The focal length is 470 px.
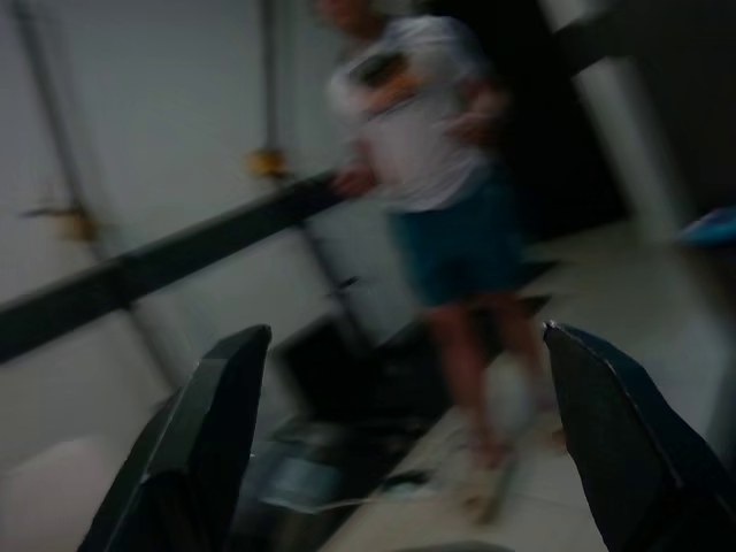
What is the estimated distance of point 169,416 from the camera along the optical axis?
2.98 inches

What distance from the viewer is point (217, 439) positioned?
78 millimetres

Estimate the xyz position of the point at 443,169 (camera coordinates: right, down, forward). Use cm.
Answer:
(18.8, -24.7, 113.5)

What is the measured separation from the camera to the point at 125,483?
0.219 feet

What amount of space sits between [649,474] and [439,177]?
110.8cm

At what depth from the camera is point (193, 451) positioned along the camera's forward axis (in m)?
0.070

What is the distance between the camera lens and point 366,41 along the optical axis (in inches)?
44.63

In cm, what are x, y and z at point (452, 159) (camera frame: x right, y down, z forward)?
(20.9, -27.1, 113.0)

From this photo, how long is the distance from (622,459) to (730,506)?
15 millimetres

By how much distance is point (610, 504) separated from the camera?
0.264 feet

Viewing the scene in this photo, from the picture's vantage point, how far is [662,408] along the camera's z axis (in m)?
0.077

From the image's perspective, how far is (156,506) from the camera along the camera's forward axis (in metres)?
0.066

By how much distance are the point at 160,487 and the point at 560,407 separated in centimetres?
8.4

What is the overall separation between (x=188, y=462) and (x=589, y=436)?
72 millimetres

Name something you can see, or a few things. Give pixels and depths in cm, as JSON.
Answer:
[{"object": "person", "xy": [437, 196], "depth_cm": 114.5}]
